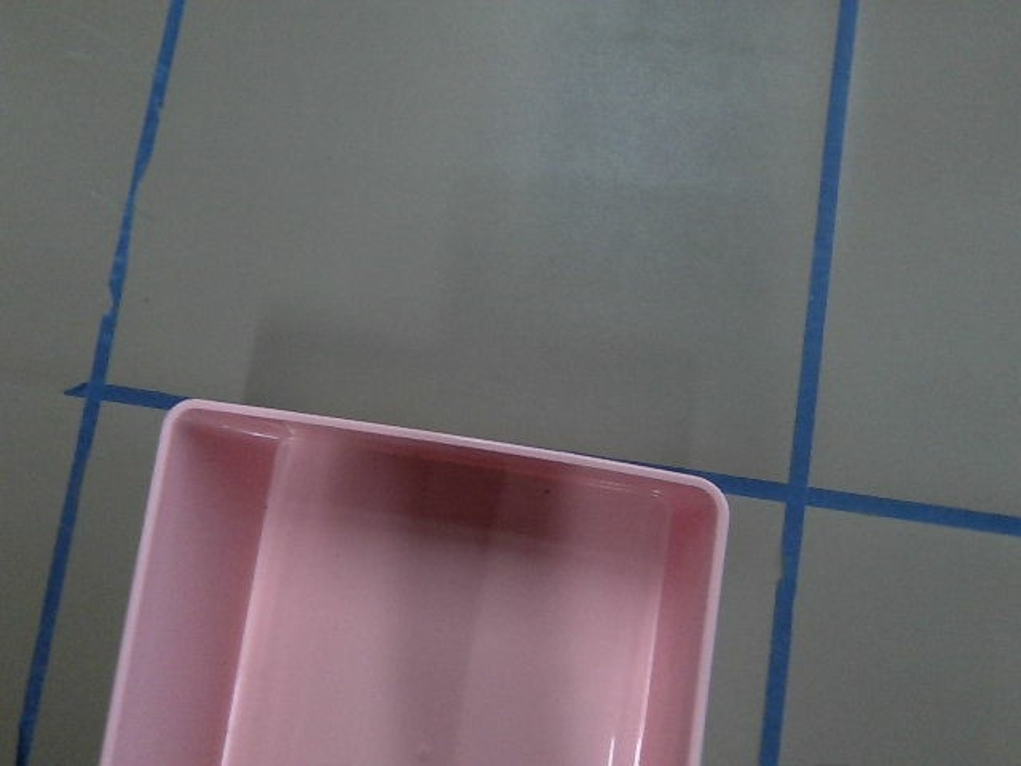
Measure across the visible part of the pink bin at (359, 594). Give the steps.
True span ≈ 24.5 cm
Edge pixels: (134, 581), (709, 649)
Span in the image = √((709 − 134)² + (649 − 581)²) = 579 px
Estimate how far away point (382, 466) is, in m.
0.416
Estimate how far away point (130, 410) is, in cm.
43.6
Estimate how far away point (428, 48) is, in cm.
44.7
